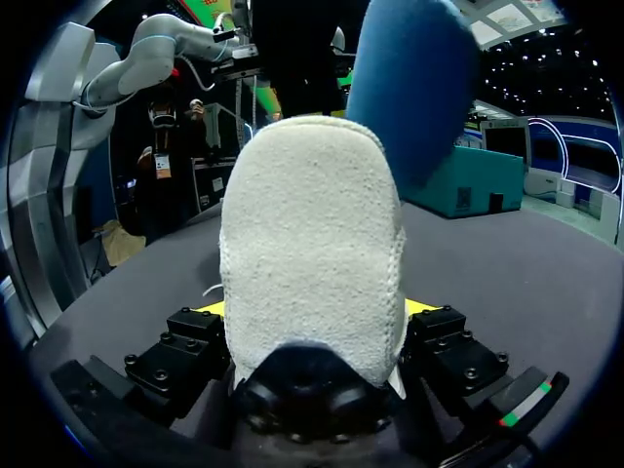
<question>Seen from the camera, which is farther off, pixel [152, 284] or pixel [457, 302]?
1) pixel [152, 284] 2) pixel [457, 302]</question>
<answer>1) pixel [152, 284]</answer>
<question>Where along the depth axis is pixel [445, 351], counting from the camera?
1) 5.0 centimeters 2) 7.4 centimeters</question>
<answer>1) 5.0 centimeters</answer>
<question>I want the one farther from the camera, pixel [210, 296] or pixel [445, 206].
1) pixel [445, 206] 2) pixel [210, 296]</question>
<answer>1) pixel [445, 206]</answer>
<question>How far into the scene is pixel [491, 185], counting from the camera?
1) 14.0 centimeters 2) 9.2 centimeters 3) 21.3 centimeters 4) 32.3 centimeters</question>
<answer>4) 32.3 centimeters</answer>
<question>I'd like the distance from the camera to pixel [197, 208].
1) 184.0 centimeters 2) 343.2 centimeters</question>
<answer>1) 184.0 centimeters</answer>
